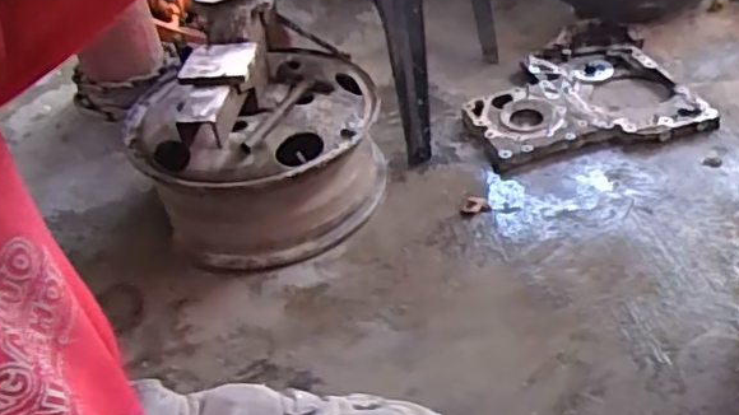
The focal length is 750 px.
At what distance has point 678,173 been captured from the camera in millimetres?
1312

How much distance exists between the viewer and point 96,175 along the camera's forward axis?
158.4 cm

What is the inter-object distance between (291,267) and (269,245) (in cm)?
5.4

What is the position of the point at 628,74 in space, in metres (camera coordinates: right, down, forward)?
(0.551, -0.283, 1.584)

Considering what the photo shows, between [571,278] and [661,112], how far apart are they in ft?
1.620

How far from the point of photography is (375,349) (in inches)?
43.08

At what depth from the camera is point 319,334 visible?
1.137m

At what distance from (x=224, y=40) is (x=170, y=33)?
71.4 cm

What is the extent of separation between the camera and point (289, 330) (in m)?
1.153

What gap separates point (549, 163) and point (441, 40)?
60.7 cm

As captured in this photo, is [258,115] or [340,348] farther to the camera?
[258,115]

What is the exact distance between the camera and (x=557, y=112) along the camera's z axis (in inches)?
57.94

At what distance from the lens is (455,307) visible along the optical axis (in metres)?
1.132

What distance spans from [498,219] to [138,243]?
24.96 inches

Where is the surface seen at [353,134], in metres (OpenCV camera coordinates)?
(-0.027, -0.122, 1.246)

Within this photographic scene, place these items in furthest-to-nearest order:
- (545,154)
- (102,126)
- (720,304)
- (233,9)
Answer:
(102,126), (545,154), (233,9), (720,304)

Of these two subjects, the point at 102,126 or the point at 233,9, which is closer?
the point at 233,9

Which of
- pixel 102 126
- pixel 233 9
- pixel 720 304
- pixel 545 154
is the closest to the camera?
pixel 720 304

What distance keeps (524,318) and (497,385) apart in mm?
123

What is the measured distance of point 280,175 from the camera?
1175mm

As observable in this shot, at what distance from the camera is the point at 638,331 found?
41.20 inches

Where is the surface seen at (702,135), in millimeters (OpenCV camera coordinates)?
(619, -134, 1386)
